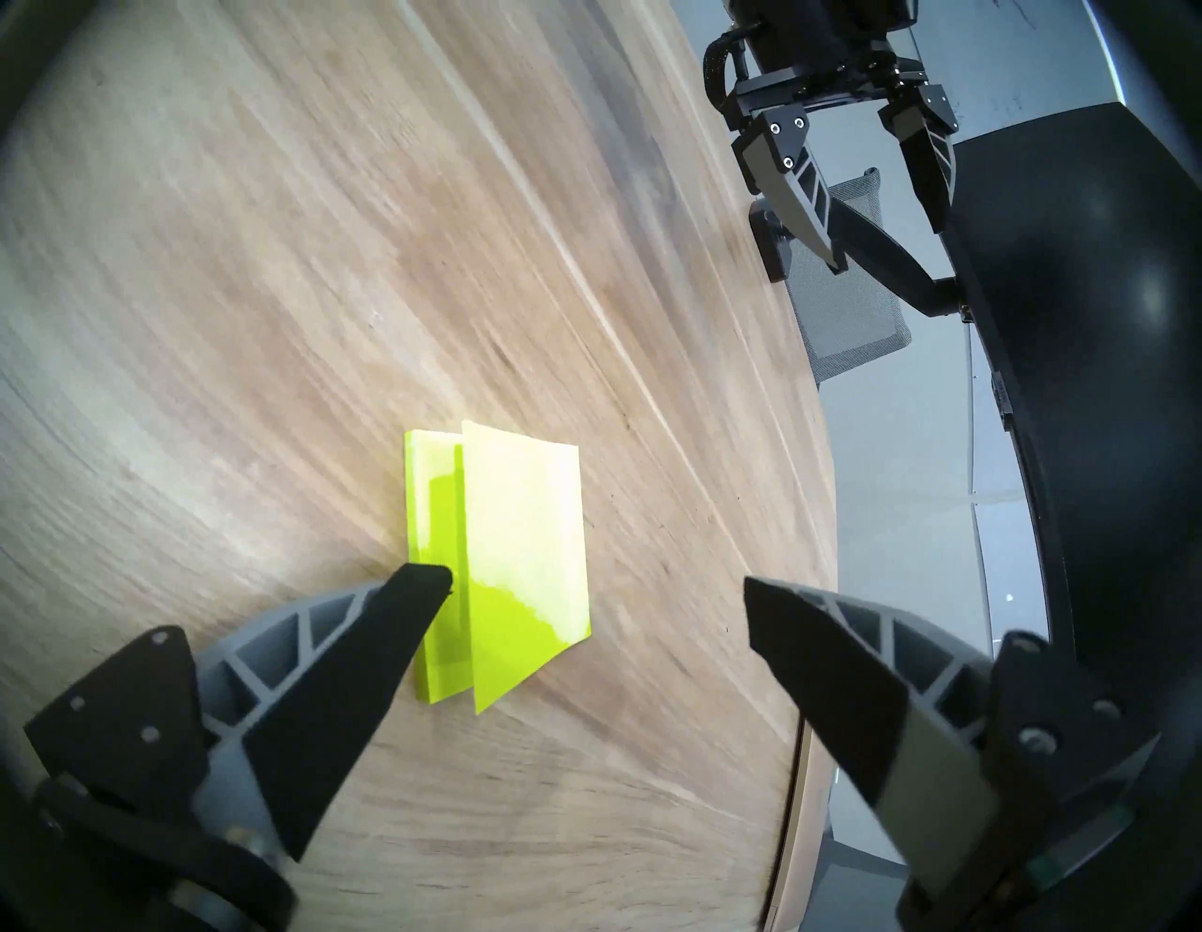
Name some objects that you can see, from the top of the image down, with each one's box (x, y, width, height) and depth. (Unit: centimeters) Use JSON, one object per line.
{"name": "gray chair", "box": [786, 168, 125, 216], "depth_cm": 110.8}
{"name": "yellow sticky note pad", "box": [406, 422, 185, 291], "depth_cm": 14.2}

